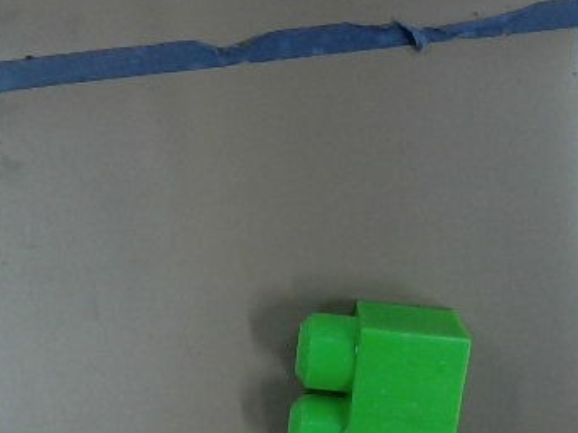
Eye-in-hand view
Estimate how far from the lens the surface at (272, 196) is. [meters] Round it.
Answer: Looks like 0.28 meters.
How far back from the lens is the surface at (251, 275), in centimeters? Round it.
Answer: It's 29 centimeters away.
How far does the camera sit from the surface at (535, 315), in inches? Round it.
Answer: It's roughly 11 inches from the lens.
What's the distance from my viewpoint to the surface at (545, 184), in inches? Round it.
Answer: 11 inches, roughly.
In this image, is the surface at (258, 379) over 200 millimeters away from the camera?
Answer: yes
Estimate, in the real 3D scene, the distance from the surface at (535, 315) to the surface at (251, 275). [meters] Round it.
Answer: About 0.11 meters.
